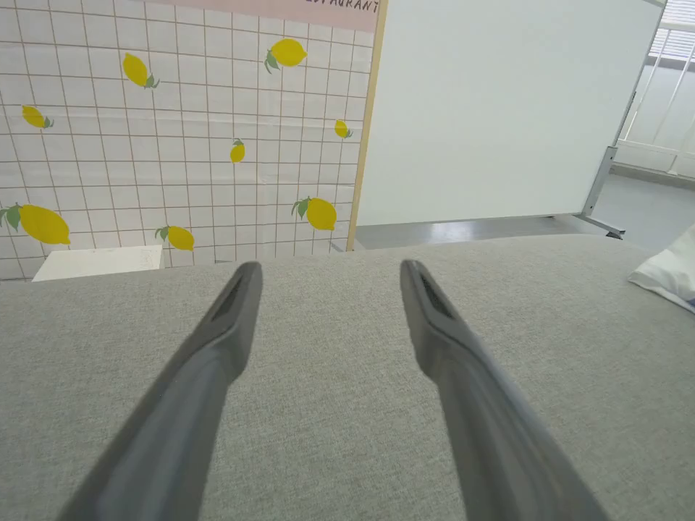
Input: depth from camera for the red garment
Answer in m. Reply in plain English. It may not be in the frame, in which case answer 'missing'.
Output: missing
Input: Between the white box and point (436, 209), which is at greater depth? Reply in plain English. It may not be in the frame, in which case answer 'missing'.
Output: Point (436, 209), by depth.
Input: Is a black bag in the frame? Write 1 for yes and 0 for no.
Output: 0
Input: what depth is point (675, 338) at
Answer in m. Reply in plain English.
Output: It's roughly 0.311 meters from the lens.
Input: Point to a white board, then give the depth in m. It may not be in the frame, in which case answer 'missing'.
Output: (494, 109), 1.143 meters
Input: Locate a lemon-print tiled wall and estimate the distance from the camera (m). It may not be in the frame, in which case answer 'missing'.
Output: (110, 131), 0.624 meters
